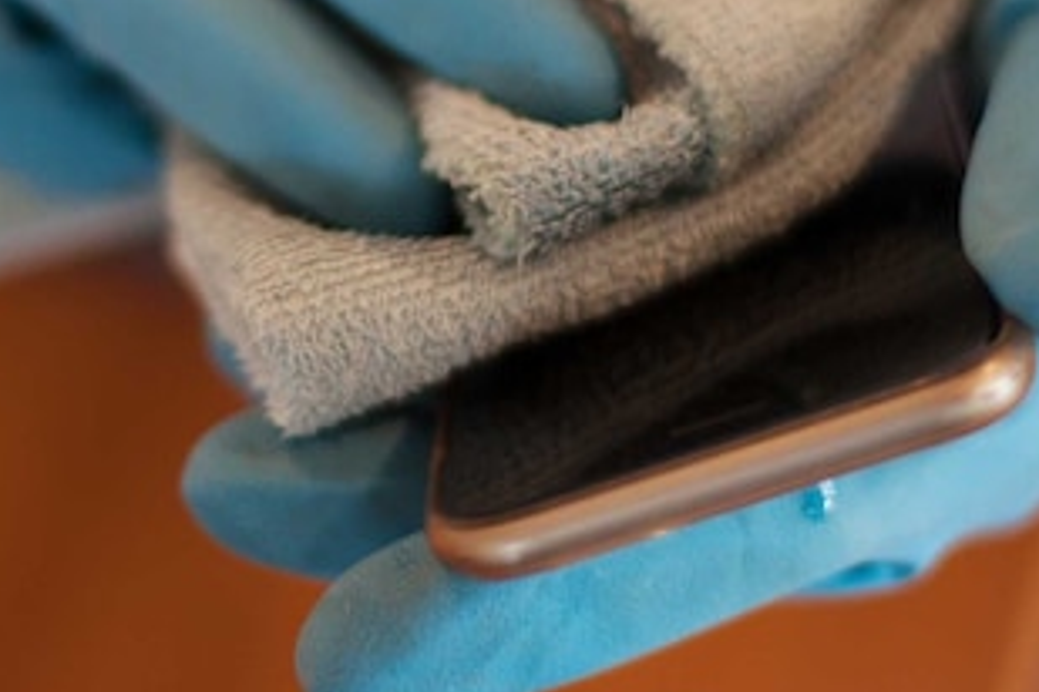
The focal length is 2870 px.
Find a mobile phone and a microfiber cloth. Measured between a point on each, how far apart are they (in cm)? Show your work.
Mobile phone: pixel (731, 384), depth ≈ 32.7 cm
Microfiber cloth: pixel (327, 300), depth ≈ 33.9 cm
Gap across the image ≈ 4.7 cm
Depth gap = 33.9 − 32.7 = 1.2 cm
Straight-line distance = √(gap across the image² + depth gap²) = √(4.7² + 1.2²) = 4.9 cm
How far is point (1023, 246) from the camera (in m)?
0.332
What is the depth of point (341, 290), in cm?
34.0
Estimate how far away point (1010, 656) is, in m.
0.476
